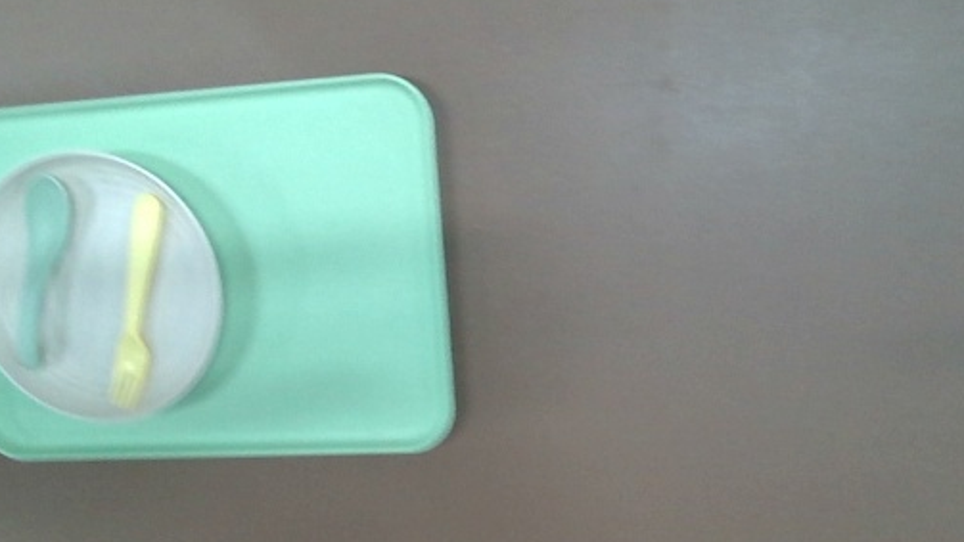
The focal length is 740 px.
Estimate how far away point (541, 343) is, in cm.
52.3
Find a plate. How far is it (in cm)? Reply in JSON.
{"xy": [87, 292], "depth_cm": 55.5}
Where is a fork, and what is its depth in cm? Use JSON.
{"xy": [133, 359], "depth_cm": 55.1}
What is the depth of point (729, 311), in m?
0.502
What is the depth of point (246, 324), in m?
0.546
